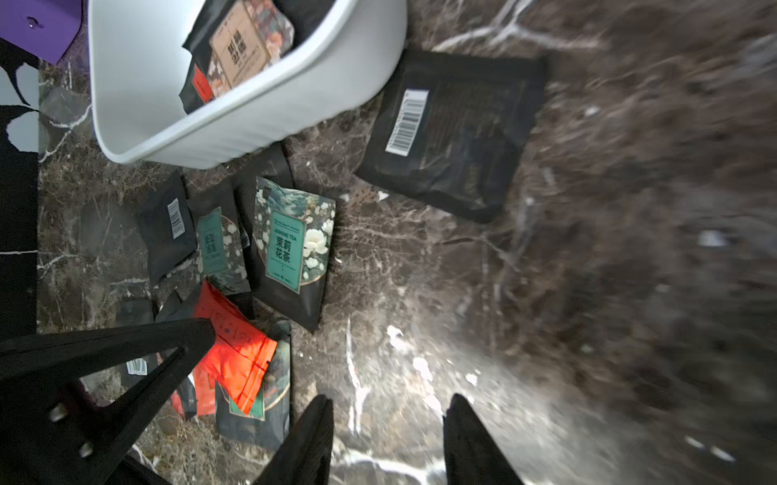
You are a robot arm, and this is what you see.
Relative to the barcode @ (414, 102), is the gripper positioned on the left or the right in this image?
Left
Say left or right: where is the bag @ (454, 122) relative to the gripper in the picture?
Right
would the gripper's fingertips end up short of the bag @ (454, 122) after going 20 centimeters forward? Yes or no?
No
